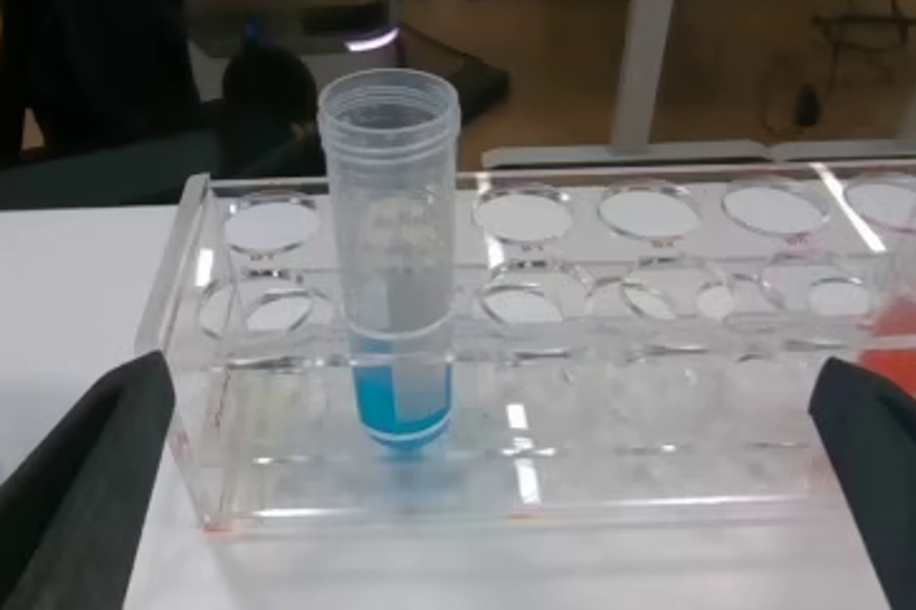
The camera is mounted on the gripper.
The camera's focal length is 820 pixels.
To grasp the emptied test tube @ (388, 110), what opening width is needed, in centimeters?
~2.6 cm.

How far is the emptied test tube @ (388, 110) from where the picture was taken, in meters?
~0.182 m.

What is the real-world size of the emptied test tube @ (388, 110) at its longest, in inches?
~3.8 in.

